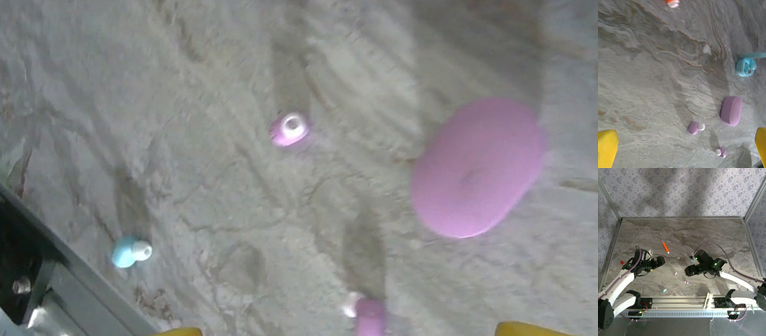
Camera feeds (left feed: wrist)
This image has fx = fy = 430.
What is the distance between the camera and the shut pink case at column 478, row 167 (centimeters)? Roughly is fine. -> 16
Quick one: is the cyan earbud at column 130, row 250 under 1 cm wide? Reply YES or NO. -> NO
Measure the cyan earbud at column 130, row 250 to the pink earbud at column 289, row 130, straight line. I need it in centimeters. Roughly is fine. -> 14
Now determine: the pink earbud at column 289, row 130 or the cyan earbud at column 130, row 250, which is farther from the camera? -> cyan earbud
